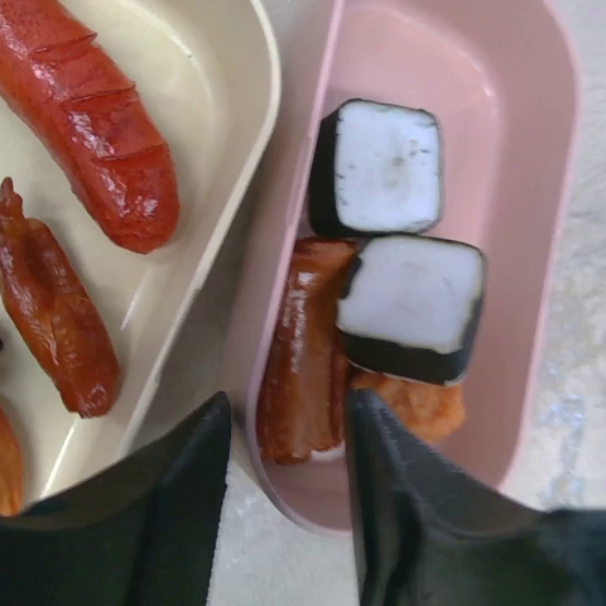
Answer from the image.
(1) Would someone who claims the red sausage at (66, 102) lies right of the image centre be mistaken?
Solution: yes
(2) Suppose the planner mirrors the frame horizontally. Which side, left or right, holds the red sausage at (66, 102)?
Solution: right
